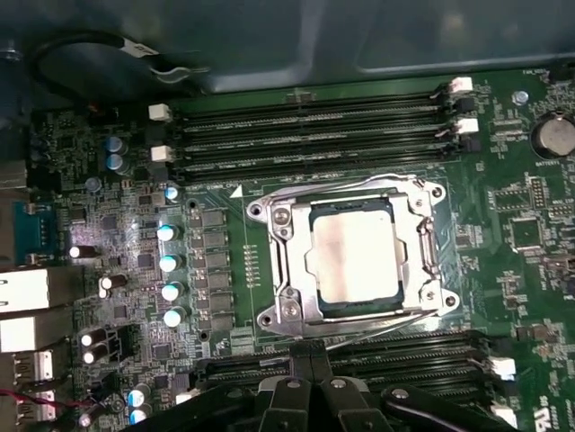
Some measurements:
Work out which of the spot at (298, 38) and the spot at (155, 186) is closer to the camera.

The spot at (298, 38)

Estimate depth: the spot at (482, 262).

0.183 metres

Tell me the distance between the camera and the spot at (59, 139).

0.183 metres

What's the camera's distance to the spot at (473, 40)?

0.163 metres

How far apart are the spot at (473, 40) and the spot at (298, 38) in real space, point to point?

0.082 metres

Check: the spot at (237, 112) nearer than 0.11 metres to camera? Answer yes or no.

No

I want to know how far the spot at (361, 330) is from the camera.

0.178 metres

